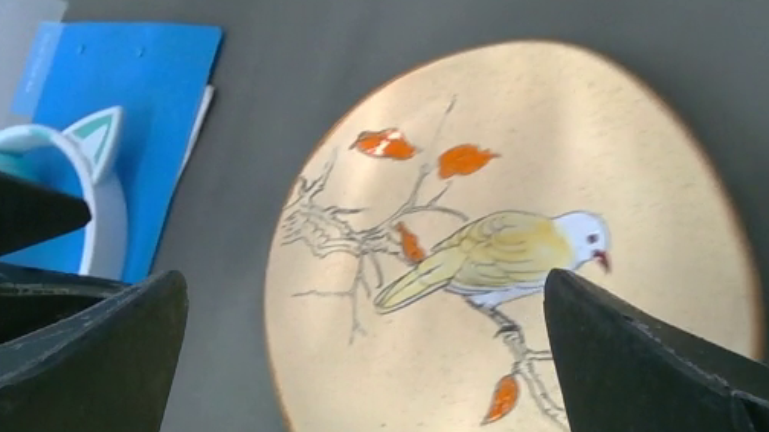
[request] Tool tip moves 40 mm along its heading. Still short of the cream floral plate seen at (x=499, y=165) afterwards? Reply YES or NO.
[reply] YES
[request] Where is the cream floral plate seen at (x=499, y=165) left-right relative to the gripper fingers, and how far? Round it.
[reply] 2 in to the right
